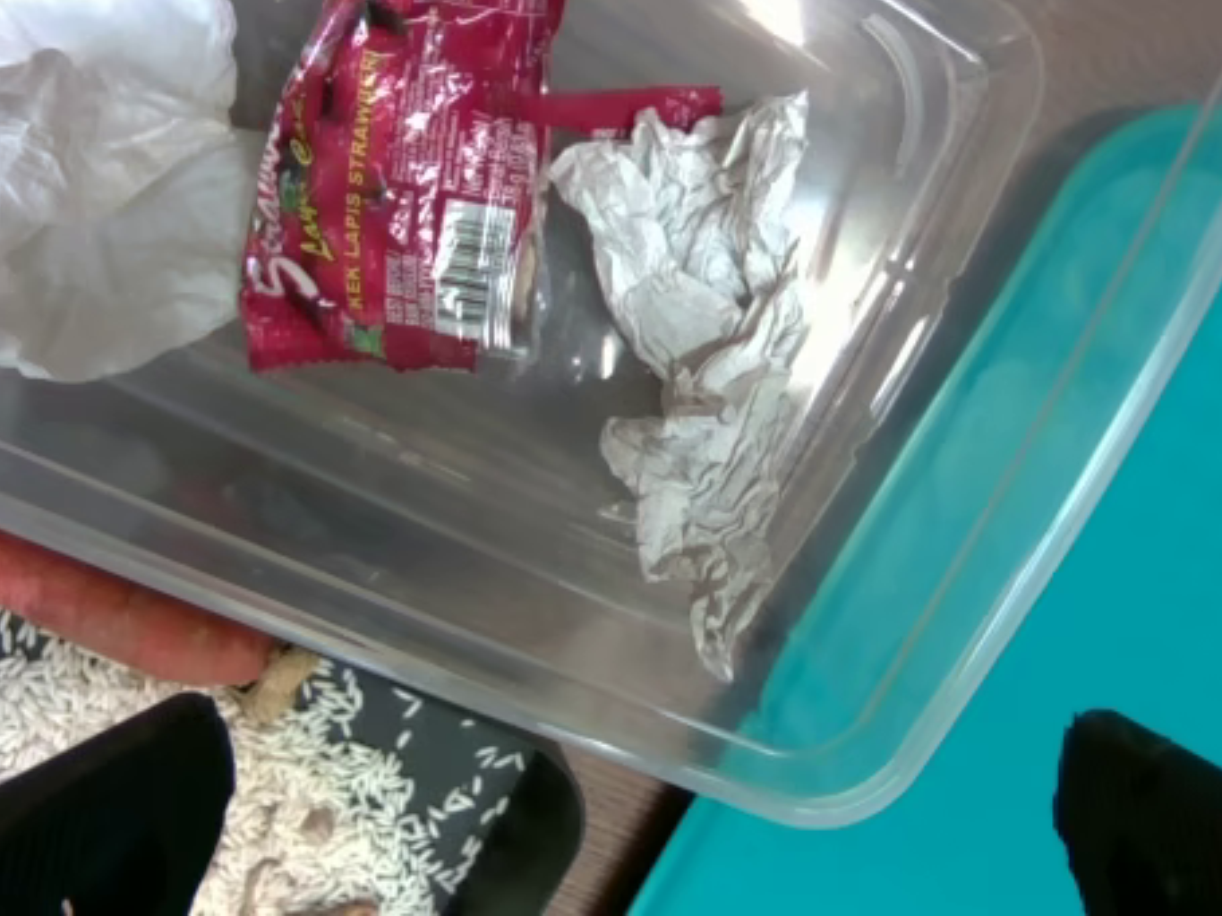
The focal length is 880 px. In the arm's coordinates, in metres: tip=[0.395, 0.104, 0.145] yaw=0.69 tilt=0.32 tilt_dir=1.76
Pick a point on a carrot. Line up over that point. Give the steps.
Carrot: at (103, 611)
Where the gripper would land: (560, 466)
Error right in the image ≈ -0.110 m
Error up in the image ≈ -0.028 m
Image right, in the arm's axes = (cos(yaw), sin(yaw)) = (cos(0.69), sin(0.69)) = (0.771, 0.637)
Image up, in the arm's axes = (-sin(yaw), cos(yaw)) = (-0.637, 0.771)
Move = error right × image right + error up × image up = -0.110 × (0.771, 0.637) + (-0.028) × (-0.637, 0.771) = (-0.067, -0.092) m
Goal = tip + move = (0.395, 0.104) + (-0.067, -0.092) = (0.328, 0.012) m
Length of the move = √((-0.067)² + (-0.092)²) = 0.114 m
Lined up to begin with (within 0.02 m)? 0.114 ≥ 0.02, so no
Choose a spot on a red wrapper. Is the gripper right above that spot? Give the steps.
Red wrapper: at (390, 272)
Where the gripper would land: (560, 466)
Error right in the image ≈ -0.040 m
Error up in the image ≈ 0.052 m
Image right, in the arm's axes = (cos(yaw), sin(yaw)) = (cos(0.69), sin(0.69)) = (0.771, 0.637)
Image up, in the arm's axes = (-sin(yaw), cos(yaw)) = (-0.637, 0.771)
Move = error right × image right + error up × image up = -0.040 × (0.771, 0.637) + 0.052 × (-0.637, 0.771) = (-0.064, 0.015) m
Goal = tip + move = (0.395, 0.104) + (-0.064, 0.015) = (0.331, 0.119) m
Length of the move = √((-0.064)² + 0.015²) = 0.066 m
Lined up (within 0.02 m)? 0.066 ≥ 0.02, so no
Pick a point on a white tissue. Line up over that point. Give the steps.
White tissue: at (678, 194)
Where the gripper would land: (560, 466)
Error right in the image ≈ 0.027 m
Error up in the image ≈ 0.071 m
Image right, in the arm's axes = (cos(yaw), sin(yaw)) = (cos(0.69), sin(0.69)) = (0.771, 0.637)
Image up, in the arm's axes = (-sin(yaw), cos(yaw)) = (-0.637, 0.771)
Move = error right × image right + error up × image up = 0.027 × (0.771, 0.637) + 0.071 × (-0.637, 0.771) = (-0.024, 0.072) m
Goal = tip + move = (0.395, 0.104) + (-0.024, 0.072) = (0.371, 0.176) m
Length of the move = √((-0.024)² + 0.072²) = 0.076 m
Lined up to begin with (within 0.02 m)? 0.076 ≥ 0.02, so no
